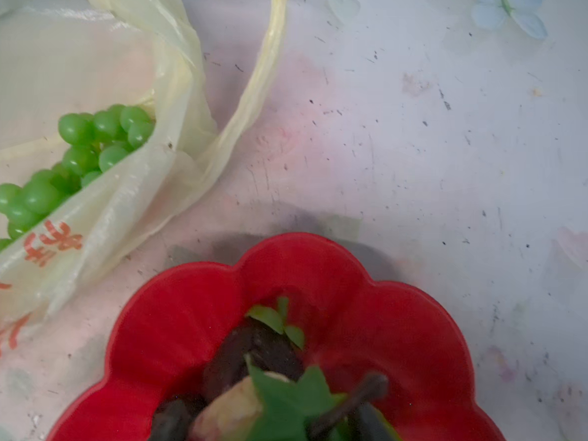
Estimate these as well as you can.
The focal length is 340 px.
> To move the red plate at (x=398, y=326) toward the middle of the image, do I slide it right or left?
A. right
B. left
B
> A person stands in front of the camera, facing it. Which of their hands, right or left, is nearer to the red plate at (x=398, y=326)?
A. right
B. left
B
